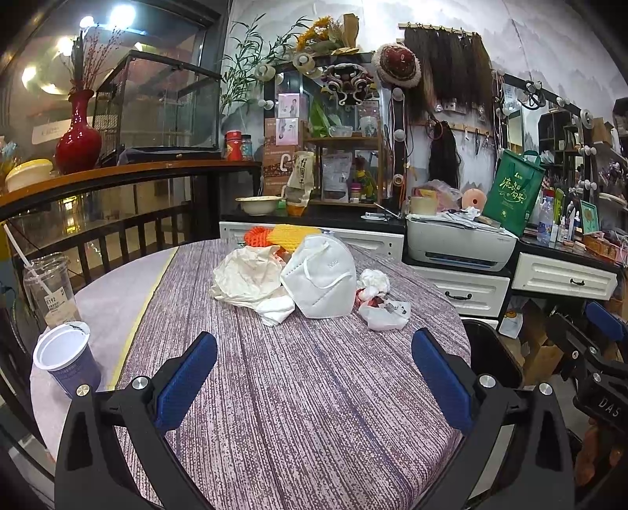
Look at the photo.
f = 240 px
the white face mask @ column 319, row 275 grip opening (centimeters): 10.6
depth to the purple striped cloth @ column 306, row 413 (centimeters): 18.5
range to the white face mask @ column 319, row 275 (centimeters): 32.4
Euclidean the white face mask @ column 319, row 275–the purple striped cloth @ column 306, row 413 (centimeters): 18.2
